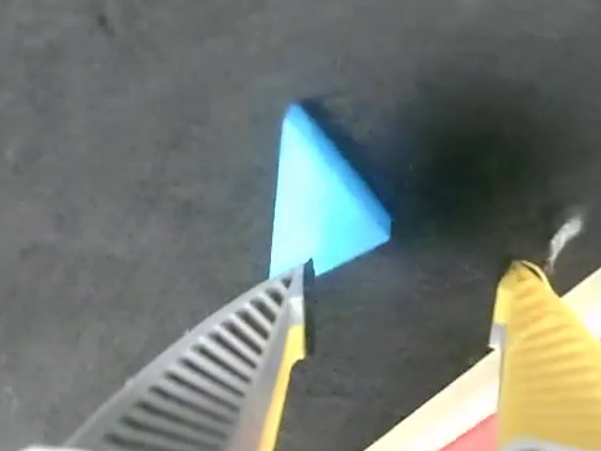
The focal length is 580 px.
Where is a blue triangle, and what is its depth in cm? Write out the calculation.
Location: (331, 220)
Endpoints: (277, 190), (376, 198)
Span in the image = √((376 - 277)² + (198 - 190)²) = 99 px
True span ≈ 2.2 cm
Distance from the camera = focal length · true span / span in the image = 580 · 2.2 / 99 = 12.9 cm
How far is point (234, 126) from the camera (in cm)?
12.3
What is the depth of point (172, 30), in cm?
11.1
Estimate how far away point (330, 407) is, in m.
0.182
